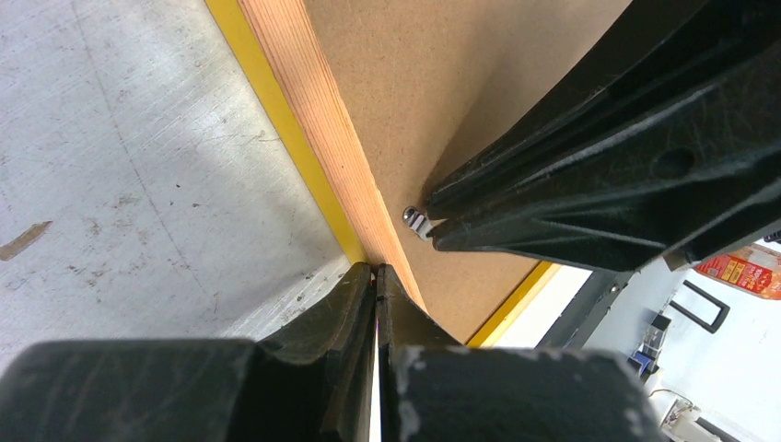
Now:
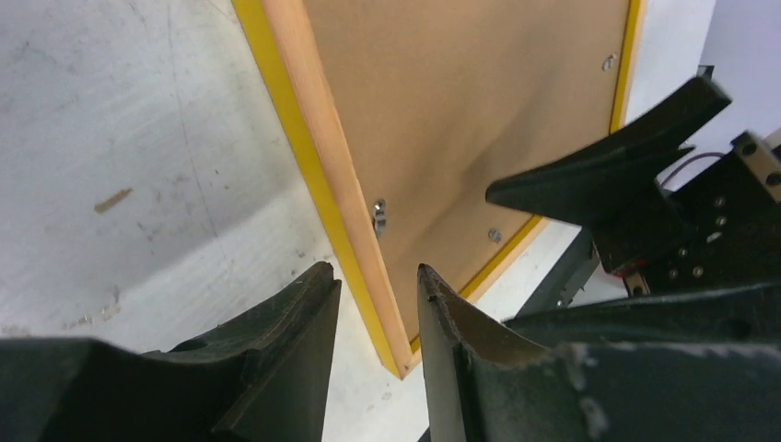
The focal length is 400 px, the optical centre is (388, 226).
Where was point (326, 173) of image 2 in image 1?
[330, 178]
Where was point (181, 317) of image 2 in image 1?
hidden
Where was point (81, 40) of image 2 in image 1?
out of view
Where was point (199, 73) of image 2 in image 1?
[129, 45]
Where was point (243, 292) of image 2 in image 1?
[235, 330]
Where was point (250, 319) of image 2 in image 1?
on the gripper
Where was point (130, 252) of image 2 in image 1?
[65, 304]
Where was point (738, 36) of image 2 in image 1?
out of view
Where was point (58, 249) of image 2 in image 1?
out of view
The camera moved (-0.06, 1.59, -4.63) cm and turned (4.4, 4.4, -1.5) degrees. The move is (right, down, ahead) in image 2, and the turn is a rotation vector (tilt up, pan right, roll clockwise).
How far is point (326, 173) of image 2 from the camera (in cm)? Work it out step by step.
In image 1: (330, 178)
Lens distortion: small
With the camera's turn undone = (330, 178) rotated by (-4.4, -4.4, 1.5) degrees = (300, 207)
Parallax in y = 207 - 173 = 34 px
Pixels from centre = 207 - 226 = -19 px
Depth = (focal length × move down - pixels from centre × move ahead) / parallax = (400 × 1.59 - (-19) × (-4.63)) / 34 = (636 - 87.97) / 34 = 548.03 / 34 = 16.1 cm
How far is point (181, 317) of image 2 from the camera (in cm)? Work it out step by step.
In image 1: hidden, so can't triangulate
Estimated depth ≈ 16.2 cm
